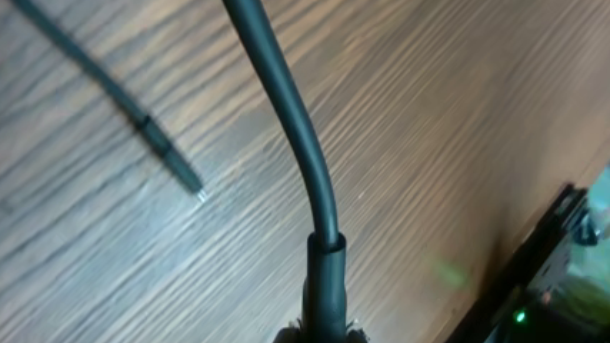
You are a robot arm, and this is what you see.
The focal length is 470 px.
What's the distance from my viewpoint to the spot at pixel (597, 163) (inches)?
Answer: 19.5 in.
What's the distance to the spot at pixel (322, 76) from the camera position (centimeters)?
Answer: 20.9 cm.
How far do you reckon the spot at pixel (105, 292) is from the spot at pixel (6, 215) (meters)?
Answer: 0.048 m.
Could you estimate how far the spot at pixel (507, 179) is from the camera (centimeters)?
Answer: 36.6 cm.
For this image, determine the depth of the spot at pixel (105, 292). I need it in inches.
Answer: 7.1 in.
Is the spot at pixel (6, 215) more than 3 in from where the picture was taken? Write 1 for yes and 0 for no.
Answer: 1
